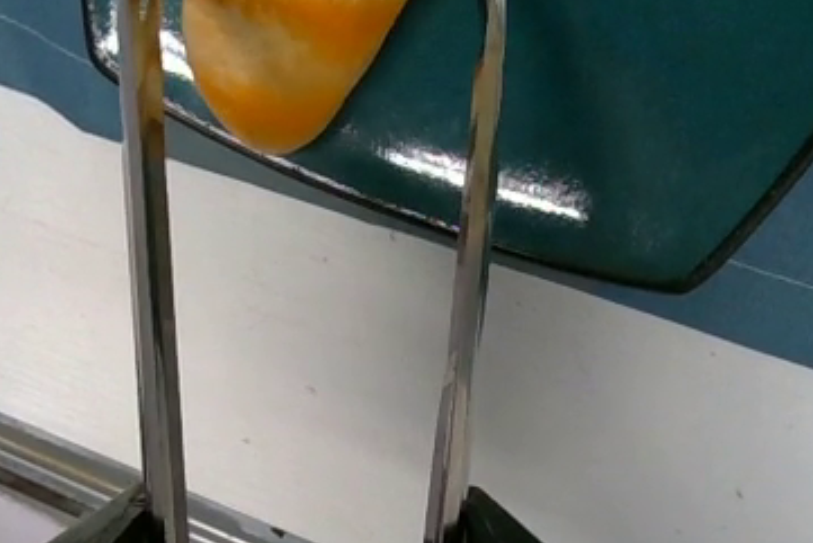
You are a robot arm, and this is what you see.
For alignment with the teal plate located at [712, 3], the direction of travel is right.
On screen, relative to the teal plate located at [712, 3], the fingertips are lower.
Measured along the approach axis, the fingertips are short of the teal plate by 10.3 cm.
